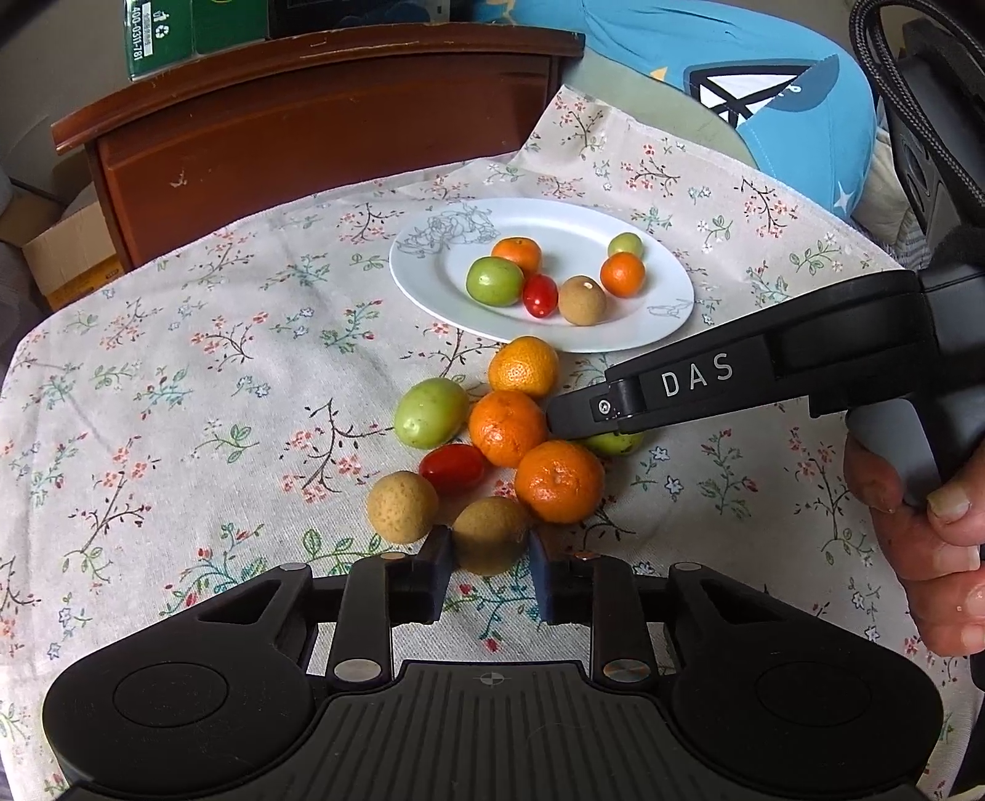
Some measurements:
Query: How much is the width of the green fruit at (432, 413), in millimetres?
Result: 35 mm
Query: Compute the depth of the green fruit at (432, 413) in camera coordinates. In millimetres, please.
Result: 187 mm
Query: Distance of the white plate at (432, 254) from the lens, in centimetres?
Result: 29.2 cm
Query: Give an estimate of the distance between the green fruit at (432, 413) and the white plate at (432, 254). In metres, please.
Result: 0.153 m
